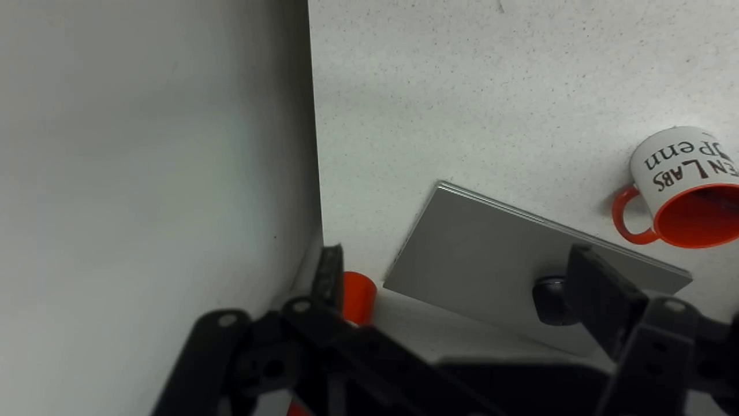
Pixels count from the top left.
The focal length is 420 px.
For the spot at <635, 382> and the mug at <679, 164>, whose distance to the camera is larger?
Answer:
The mug at <679, 164>
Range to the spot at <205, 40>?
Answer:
~42.1cm
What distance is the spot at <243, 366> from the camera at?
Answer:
~10.1cm
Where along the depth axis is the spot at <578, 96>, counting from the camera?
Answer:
~44.7cm
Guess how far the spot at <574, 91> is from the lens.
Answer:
~44.5cm
